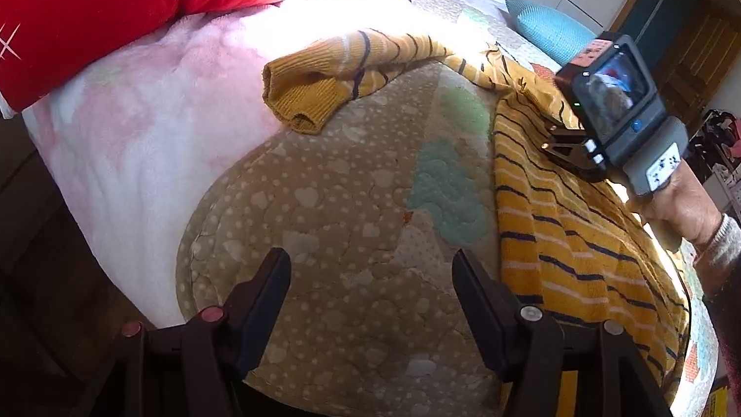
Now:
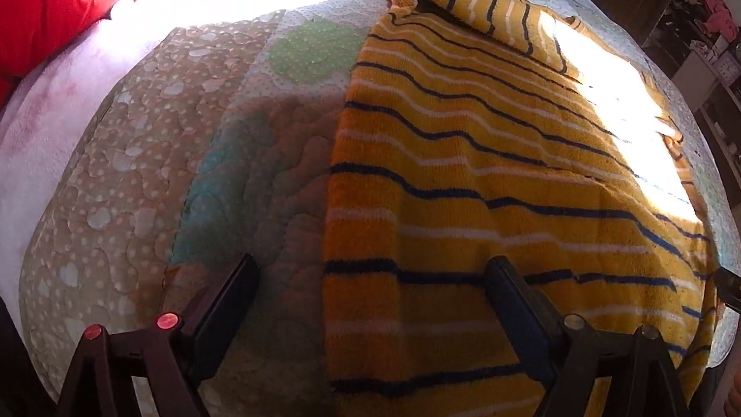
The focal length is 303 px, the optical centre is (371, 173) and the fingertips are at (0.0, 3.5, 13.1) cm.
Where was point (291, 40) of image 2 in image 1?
[450, 98]
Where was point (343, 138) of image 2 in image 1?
[502, 173]
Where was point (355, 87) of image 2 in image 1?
[500, 146]
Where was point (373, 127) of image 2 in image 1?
[516, 172]
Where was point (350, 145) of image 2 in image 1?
[507, 179]
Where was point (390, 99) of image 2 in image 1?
[520, 160]
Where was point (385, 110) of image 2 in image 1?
[519, 165]
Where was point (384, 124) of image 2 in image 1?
[520, 172]
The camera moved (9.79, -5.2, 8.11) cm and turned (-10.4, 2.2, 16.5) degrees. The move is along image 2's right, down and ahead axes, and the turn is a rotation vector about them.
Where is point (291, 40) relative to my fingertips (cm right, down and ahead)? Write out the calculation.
In image 1: (450, 98)
Lens distortion: too large to triangulate
Depth ≈ 20.5 cm
Right of the camera ≈ -5.9 cm
Down from the camera ≈ -9.9 cm
From the fingertips = (right, down, depth) - fingertips = (-5.9, -9.9, 20.5) - (0.0, 3.5, 13.1) = (-5.9, -13.4, 7.4) cm
Between the fingers? no
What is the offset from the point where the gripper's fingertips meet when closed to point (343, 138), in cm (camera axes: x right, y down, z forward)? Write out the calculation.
In image 1: (502, 173)
Lens distortion: too large to triangulate
Depth ≈ 14.1 cm
Right of the camera = (x - centre x) · depth / focal length = (343 - 371) · 14.1 / 303 = -1.3 cm
Down from the camera = (y - centre y) · depth / focal length = (138 - 173) · 14.1 / 303 = -1.6 cm
From the fingertips = (right, down, depth) - fingertips = (-1.3, -1.6, 14.1) - (0.0, 3.5, 13.1) = (-1.3, -5.1, 1.0) cm
Between the fingers? no
